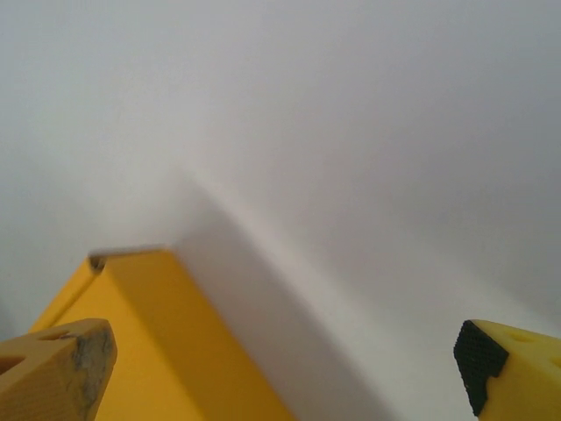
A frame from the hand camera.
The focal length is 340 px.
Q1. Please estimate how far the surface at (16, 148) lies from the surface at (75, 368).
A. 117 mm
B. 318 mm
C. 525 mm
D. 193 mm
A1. D.

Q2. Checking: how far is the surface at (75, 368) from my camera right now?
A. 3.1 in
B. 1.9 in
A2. A.

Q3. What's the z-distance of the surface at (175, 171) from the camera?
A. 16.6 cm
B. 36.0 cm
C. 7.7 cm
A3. A.

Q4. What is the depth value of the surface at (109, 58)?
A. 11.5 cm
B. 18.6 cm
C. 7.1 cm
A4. B.

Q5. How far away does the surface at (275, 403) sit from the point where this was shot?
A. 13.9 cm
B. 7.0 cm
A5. A.

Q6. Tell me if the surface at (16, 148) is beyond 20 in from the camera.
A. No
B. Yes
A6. A.

